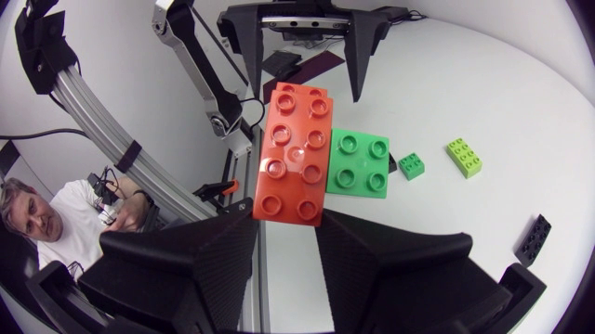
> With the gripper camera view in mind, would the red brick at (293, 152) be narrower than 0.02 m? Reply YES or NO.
NO
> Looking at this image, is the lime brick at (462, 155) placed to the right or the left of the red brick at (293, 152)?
right
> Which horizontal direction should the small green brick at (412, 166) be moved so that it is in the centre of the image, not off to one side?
left
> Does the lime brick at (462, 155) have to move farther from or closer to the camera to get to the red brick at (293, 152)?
closer
